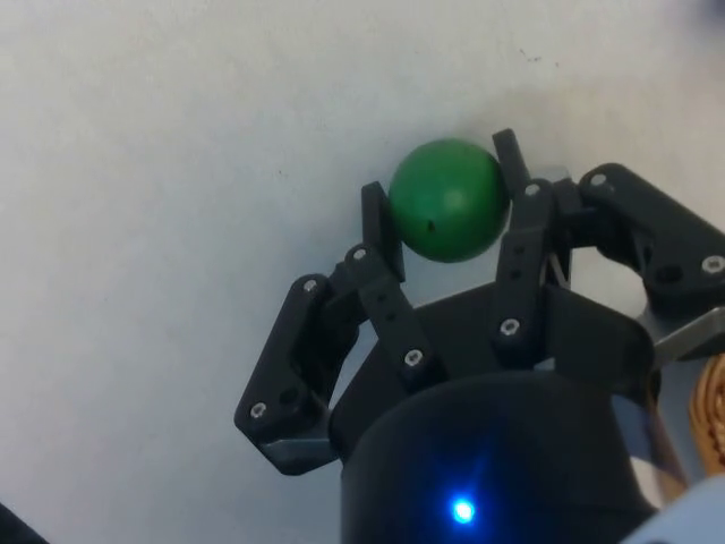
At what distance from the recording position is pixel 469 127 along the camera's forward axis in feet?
0.918

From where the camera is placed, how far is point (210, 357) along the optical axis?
0.356 meters

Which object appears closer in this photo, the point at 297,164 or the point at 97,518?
the point at 297,164

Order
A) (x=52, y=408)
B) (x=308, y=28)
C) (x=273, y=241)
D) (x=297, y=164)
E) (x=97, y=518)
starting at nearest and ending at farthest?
(x=308, y=28)
(x=297, y=164)
(x=273, y=241)
(x=52, y=408)
(x=97, y=518)

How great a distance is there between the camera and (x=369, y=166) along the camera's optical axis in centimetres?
29.2

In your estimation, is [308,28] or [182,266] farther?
[182,266]

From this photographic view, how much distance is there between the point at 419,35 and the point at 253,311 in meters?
0.152

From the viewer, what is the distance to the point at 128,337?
351 millimetres

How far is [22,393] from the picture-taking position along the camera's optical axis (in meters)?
0.378

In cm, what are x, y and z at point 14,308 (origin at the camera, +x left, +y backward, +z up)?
(17.4, -34.5, -1.2)

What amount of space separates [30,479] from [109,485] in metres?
0.048

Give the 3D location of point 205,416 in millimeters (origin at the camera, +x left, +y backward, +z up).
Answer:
(88, -380, -73)

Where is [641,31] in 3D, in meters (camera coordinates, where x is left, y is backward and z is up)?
(-0.102, -0.256, 0.093)

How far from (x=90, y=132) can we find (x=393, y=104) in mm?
127

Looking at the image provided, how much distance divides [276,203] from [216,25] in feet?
0.251

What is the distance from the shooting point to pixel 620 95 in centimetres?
26.9

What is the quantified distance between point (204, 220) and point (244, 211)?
19 millimetres

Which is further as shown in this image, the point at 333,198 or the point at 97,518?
the point at 97,518

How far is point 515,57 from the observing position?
0.865 feet

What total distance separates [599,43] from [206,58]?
15.0 centimetres

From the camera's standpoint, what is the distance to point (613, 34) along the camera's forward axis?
25.7 centimetres

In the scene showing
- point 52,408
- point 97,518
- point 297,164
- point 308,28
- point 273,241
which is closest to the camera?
point 308,28

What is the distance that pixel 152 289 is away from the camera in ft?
1.097
